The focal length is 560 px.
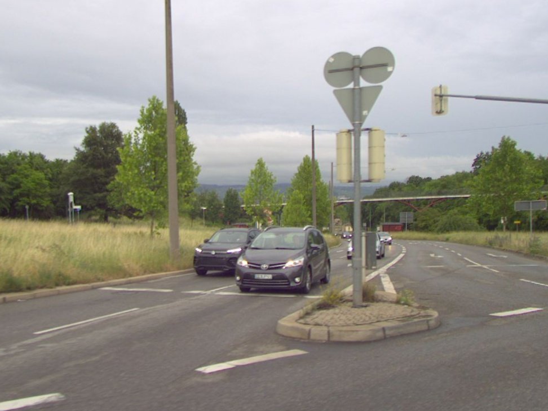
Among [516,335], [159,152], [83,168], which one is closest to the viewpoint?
[516,335]

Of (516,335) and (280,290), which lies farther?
(280,290)

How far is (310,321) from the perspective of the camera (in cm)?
805

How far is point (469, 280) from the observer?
16038 millimetres

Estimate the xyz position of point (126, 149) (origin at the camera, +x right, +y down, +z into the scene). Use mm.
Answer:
(-7826, -2857, 28963)

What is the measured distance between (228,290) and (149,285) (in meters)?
2.36

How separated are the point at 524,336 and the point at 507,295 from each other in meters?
4.89

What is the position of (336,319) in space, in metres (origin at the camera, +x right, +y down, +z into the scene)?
(0.86, 1.57, 8.15)

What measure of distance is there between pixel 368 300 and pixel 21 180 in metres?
73.0

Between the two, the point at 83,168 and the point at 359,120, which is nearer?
the point at 359,120

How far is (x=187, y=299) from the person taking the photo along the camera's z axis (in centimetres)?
1177

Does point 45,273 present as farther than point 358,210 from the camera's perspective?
Yes

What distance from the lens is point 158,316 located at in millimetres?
9539

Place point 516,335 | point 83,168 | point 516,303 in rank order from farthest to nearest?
point 83,168 > point 516,303 > point 516,335

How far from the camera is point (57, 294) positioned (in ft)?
41.6

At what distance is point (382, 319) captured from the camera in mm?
8350

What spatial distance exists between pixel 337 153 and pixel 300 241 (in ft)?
18.8

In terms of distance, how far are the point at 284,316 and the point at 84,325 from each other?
124 inches

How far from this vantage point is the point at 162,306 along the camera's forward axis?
34.9 ft

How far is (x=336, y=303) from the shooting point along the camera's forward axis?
32.7 ft

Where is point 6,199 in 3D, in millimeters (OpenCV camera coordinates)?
(-36392, -953, 71921)

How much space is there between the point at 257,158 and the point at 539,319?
40.7 meters

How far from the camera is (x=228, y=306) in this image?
10702mm
